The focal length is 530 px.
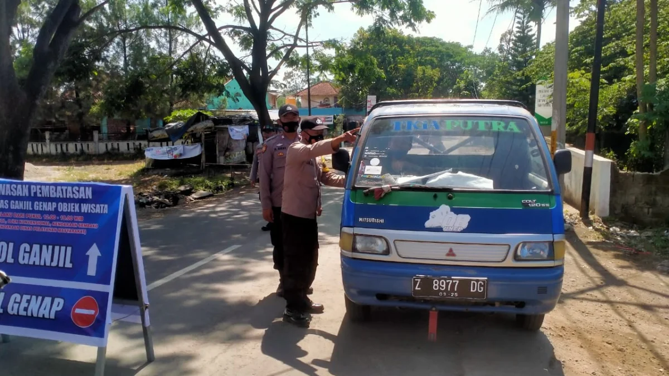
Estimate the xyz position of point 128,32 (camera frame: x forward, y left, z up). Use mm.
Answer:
(16406, 6356, 4817)

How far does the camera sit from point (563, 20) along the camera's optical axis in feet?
28.6

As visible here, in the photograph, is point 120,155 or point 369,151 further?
point 120,155

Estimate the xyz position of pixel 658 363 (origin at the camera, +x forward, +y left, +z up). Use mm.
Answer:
(4082, -2485, -1348)

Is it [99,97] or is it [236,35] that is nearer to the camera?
[236,35]

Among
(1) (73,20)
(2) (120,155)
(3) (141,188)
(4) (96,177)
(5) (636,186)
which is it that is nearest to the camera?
(5) (636,186)

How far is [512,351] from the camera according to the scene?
4.15 metres

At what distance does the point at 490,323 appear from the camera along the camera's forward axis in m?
4.71

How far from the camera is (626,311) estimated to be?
207 inches

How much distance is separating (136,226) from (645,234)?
7.55m

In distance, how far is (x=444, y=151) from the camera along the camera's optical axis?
4.58 metres

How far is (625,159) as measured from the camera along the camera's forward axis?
1251 centimetres

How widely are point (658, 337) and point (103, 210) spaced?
4615 millimetres

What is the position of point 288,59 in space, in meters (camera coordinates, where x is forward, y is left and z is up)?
(18.56, 1.61, 4.50)

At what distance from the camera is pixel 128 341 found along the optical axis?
434 centimetres

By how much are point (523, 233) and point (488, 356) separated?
3.30 ft

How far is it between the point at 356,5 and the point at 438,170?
1364 cm

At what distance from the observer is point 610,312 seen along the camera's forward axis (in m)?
5.20

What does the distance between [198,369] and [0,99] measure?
27.3 feet

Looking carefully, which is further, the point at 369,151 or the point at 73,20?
the point at 73,20

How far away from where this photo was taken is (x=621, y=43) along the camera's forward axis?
11984 mm

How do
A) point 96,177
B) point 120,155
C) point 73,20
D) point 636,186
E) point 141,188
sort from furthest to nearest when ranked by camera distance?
point 120,155
point 96,177
point 141,188
point 73,20
point 636,186

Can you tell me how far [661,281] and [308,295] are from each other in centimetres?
414
